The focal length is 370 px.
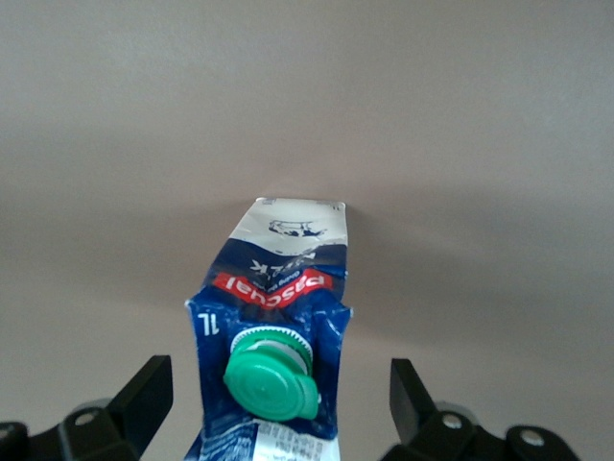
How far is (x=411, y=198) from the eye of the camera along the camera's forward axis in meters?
0.300

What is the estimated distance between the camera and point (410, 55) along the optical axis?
270 millimetres

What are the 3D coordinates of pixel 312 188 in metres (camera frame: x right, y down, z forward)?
(0.002, -0.035, 0.303)

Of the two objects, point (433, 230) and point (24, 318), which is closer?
point (433, 230)

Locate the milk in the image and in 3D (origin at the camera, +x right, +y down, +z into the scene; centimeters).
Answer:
(274,342), at (-1.2, 3.9, 13.1)

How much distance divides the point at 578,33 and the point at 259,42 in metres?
0.227

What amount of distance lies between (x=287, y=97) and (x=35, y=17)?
19.9 centimetres

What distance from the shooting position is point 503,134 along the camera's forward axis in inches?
11.11

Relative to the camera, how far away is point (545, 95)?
272 mm

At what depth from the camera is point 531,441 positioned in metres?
0.094

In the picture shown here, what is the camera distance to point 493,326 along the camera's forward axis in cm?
32.8

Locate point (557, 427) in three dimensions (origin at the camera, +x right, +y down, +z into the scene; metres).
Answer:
(0.239, 0.189, 0.355)

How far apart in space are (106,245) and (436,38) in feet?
1.048

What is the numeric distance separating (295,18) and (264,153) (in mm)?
100

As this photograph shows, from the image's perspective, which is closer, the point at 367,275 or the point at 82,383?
the point at 367,275

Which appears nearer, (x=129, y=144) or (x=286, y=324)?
(x=286, y=324)

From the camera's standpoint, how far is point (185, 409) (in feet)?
1.237

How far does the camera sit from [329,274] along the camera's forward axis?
0.163m
